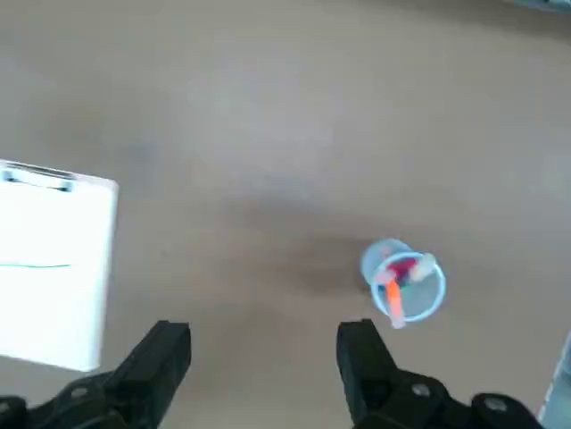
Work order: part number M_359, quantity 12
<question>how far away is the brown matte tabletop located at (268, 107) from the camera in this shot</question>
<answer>About 490 millimetres</answer>
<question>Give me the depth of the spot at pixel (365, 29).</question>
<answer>About 473 millimetres</answer>
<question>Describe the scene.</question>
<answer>Two black gripper fingers reach in from the bottom edge over a plain brownish-gray surface. A white clipboard lies at the left, and a translucent cup holding colorful items is on the right. Pale bluish objects are partly visible at the right-hand corners.</answer>
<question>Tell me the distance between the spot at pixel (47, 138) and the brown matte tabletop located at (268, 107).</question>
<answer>About 325 millimetres</answer>
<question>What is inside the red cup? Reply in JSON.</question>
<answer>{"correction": "the cup is clear or pale blue, not red", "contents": "a few colorful items, including orange, pinkish-red and white ones"}</answer>
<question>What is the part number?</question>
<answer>M_359</answer>
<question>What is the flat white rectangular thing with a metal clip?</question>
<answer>A clipboard with paper</answer>
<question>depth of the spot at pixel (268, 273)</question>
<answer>About 527 millimetres</answer>
